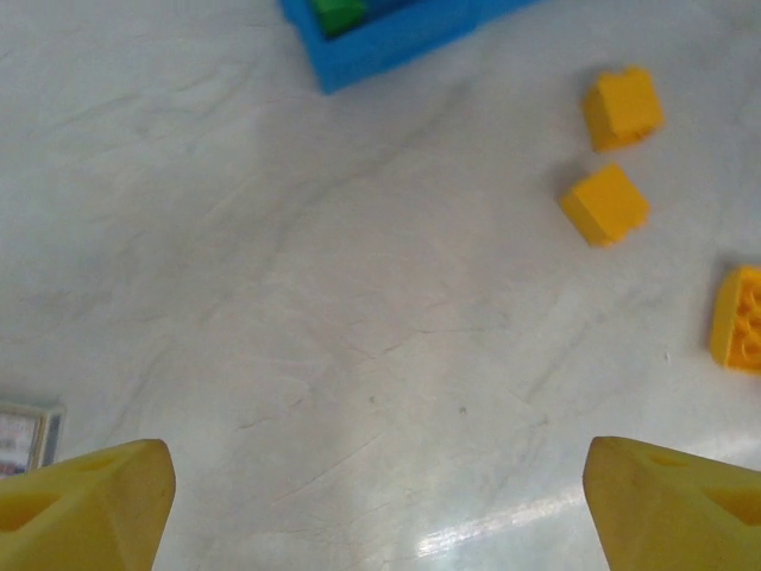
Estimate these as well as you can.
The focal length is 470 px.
Input: To be placed on the small green plastic lego brick seen at <339, 17>, does the yellow lego seen at <622, 106> have to go down or up in the frame?
a. up b. down
Output: a.
Input: To end up at the yellow lego seen at <622, 106>, should the blue plastic tray seen at <400, 30> be nudged left or right?
a. left b. right
Output: b.
Input: Is the small green plastic lego brick seen at <339, 17> left of the claw?
a. Yes b. No
Output: a.
